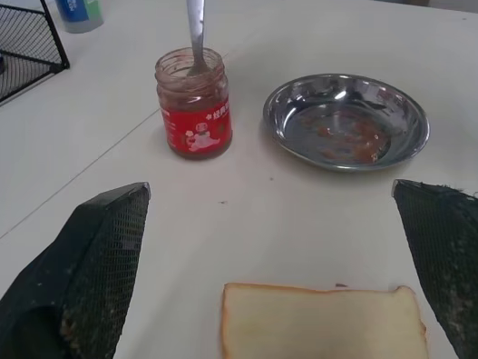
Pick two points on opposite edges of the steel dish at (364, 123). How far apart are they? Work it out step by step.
True size ~ 13.6 cm
Endpoints: (266, 123), (428, 123)
Size in the image = 428 - 266 = 162 px
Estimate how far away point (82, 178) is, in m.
0.300
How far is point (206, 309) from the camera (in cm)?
21.1
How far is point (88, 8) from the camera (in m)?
0.516
